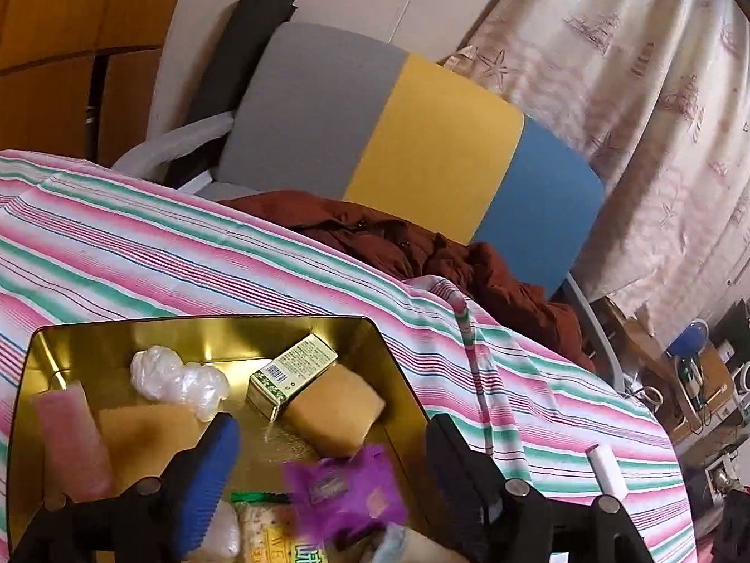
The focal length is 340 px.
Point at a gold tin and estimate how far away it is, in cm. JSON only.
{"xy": [61, 342], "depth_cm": 18.9}
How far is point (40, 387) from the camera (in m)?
0.175
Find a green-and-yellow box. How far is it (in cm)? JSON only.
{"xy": [292, 379], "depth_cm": 24.8}
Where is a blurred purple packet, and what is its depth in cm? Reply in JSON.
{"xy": [345, 488], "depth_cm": 18.4}
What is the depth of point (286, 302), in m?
0.351
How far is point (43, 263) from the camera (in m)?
0.265
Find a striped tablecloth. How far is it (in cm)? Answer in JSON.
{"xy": [61, 247], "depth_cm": 28.9}
